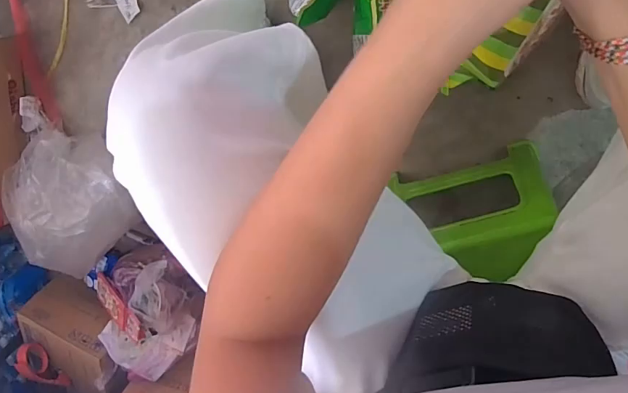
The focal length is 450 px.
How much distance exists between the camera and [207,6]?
0.448 m

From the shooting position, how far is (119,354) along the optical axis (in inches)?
35.94

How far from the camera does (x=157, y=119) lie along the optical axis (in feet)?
0.862

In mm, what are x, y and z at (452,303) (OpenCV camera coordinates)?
(117, 92, 363)

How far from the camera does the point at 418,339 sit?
342 mm

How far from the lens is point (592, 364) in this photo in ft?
0.941

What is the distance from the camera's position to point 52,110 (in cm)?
86.6

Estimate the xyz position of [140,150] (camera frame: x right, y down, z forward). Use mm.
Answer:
(-112, -29, 270)

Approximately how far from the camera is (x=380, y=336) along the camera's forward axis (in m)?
0.362

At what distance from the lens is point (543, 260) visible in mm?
401

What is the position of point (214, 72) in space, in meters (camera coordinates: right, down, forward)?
(-0.066, -0.079, 0.277)

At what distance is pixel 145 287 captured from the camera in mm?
875
